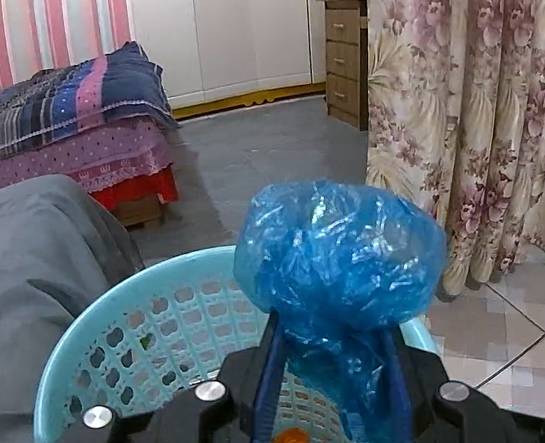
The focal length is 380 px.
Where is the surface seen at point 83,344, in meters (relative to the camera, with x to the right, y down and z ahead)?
(-0.140, 0.087, 0.242)

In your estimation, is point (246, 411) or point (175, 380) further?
point (175, 380)

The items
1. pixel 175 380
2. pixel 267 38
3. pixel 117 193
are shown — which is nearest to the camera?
pixel 175 380

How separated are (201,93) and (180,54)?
30.8cm

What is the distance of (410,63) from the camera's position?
1.732ft

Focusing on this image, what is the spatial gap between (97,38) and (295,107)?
1.689 m

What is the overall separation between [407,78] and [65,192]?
537mm

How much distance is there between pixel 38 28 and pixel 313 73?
2233 mm

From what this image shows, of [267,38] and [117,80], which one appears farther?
[267,38]

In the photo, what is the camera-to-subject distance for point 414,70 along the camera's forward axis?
528mm

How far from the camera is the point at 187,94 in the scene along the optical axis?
7.942 ft

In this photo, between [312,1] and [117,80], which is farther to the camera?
[312,1]

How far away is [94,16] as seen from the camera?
2.414 m

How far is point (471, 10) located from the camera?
50.1cm

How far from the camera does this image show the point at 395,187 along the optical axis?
659 mm

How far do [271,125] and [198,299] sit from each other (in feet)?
6.435

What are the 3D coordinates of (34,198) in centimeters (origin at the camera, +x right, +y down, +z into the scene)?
(-32.6, -3.0, 44.4)

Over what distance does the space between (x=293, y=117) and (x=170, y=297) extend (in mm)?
2088

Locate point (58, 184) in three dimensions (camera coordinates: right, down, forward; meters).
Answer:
(-0.313, -0.052, 0.488)

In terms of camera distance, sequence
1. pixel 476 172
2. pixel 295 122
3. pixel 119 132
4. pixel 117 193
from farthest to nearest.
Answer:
pixel 295 122 → pixel 117 193 → pixel 119 132 → pixel 476 172

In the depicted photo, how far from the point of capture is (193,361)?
328 mm

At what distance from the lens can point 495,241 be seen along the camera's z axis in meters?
0.755

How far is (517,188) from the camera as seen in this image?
27.83 inches
